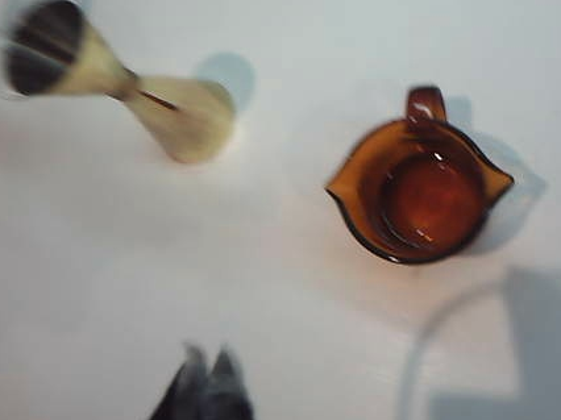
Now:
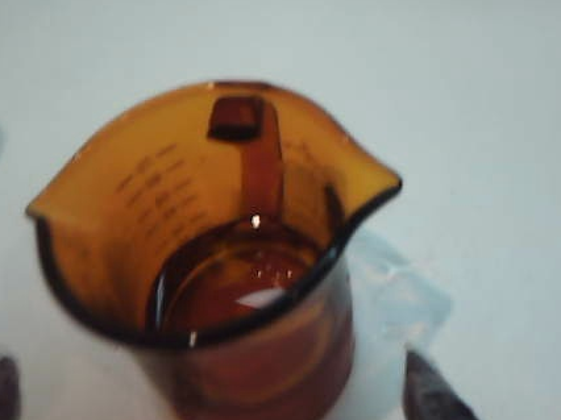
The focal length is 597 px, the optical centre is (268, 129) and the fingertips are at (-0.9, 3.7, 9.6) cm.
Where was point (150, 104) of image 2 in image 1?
[376, 130]
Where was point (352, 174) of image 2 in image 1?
[488, 172]
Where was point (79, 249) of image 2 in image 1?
[355, 204]
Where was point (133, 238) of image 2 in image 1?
[370, 179]
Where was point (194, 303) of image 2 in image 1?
[399, 191]
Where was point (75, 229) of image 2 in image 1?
[349, 192]
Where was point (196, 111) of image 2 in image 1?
[398, 126]
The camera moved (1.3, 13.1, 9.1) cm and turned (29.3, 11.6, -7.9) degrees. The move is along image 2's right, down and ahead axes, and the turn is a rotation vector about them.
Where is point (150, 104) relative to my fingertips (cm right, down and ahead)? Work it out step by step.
In image 1: (376, 130)
Lens distortion: small
Corrected for the turn = (376, 130) rotated by (-29.3, -11.6, 7.9) degrees = (234, 471)
Shift in y = 471 − 104 = 367 px
Pixels from centre = 471 − 129 = 342 px
Depth = (focal length × move down − pixels from centre × move ahead) / shift = (597 × 13.1 − 342 × 9.1) / 367 = (7820.7 − 3112.2) / 367 = 4708.5 / 367 = 12.8 cm
Right of the camera = (x − centre x) × depth / focal length = (150 − 268) × 12.8 / 597 = -2.5 cm
Down from the camera = (y − centre y) × depth / focal length = (104 − 129) × 12.8 / 597 = -0.5 cm
From the fingertips = (right, down, depth) − fingertips = (-2.5, -0.5, 12.8) − (-0.9, 3.7, 9.6) = (-1.6, -4.2, 3.2) cm
Between the fingers? no
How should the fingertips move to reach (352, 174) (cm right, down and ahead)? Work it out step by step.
In image 1: (488, 172)
Lens distortion: small
Corrected for the turn = (488, 172) rotated by (-29.3, -11.6, 7.9) degrees = (354, 538)
Shift in y = 538 − 174 = 364 px
Pixels from centre = 538 − 129 = 409 px
Depth = (focal length × move down − pixels from centre × move ahead) / shift = (597 × 13.1 − 409 × 9.1) / 364 = (7820.7 − 3721.9) / 364 = 4098.8 / 364 = 11.3 cm
Right of the camera = (x − centre x) × depth / focal length = (352 − 268) × 11.3 / 597 = 1.6 cm
Down from the camera = (y − centre y) × depth / focal length = (174 − 129) × 11.3 / 597 = 0.9 cm
From the fingertips = (right, down, depth) − fingertips = (1.6, 0.9, 11.3) − (-0.9, 3.7, 9.6) = (2.5, -2.8, 1.7) cm
Between the fingers? no
